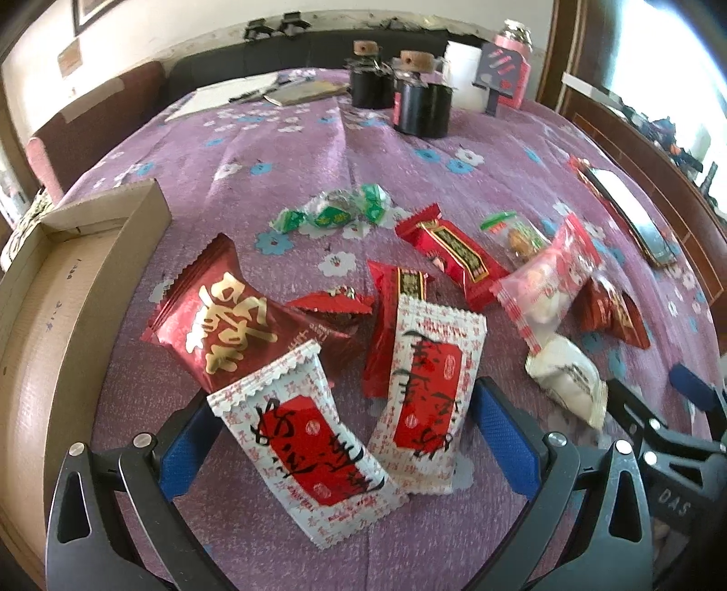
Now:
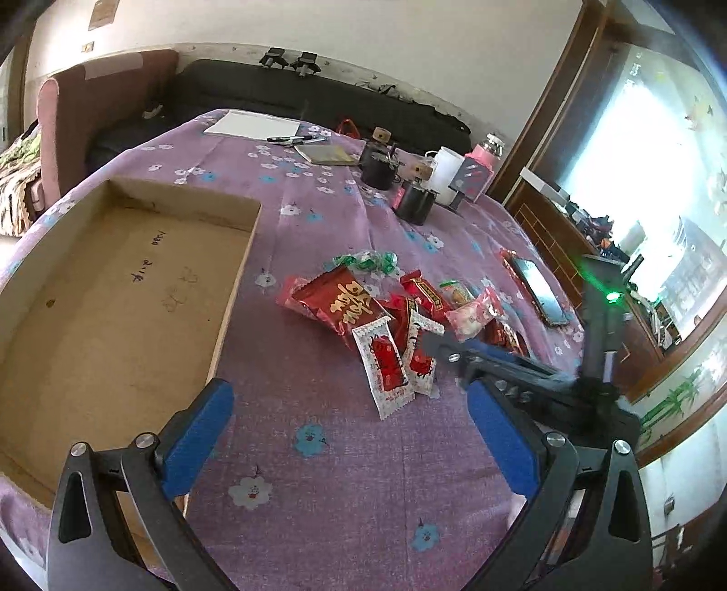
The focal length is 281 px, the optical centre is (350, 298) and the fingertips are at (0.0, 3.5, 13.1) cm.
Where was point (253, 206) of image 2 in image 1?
[144, 190]
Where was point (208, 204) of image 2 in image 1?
[111, 208]
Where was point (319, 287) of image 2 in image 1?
[180, 297]
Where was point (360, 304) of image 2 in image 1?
[242, 324]
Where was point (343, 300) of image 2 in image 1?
[206, 323]
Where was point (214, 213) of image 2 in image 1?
[120, 216]
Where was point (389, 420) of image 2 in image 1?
[343, 548]
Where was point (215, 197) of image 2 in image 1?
[114, 197]
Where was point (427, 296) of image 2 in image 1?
[452, 254]
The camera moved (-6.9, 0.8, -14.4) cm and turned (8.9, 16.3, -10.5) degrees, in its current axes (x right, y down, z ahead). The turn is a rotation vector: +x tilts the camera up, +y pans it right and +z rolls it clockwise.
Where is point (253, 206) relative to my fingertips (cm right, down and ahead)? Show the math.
In image 1: (144, 190)
Lens distortion: too large to triangulate
Depth ≈ 26.7 cm
Right of the camera ≈ -10.0 cm
Down from the camera ≈ -9.5 cm
From the fingertips = (right, down, depth) - fingertips = (-10.0, -9.5, 26.7) - (0.0, 3.5, 13.1) = (-10.0, -13.0, 13.6) cm
Between the fingers? no
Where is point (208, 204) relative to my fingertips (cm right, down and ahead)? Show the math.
In image 1: (111, 208)
Lens distortion: too large to triangulate
Depth ≈ 25.7 cm
Right of the camera ≈ -14.9 cm
Down from the camera ≈ -9.9 cm
From the fingertips = (right, down, depth) - fingertips = (-14.9, -9.9, 25.7) - (0.0, 3.5, 13.1) = (-14.9, -13.4, 12.6) cm
Between the fingers? no
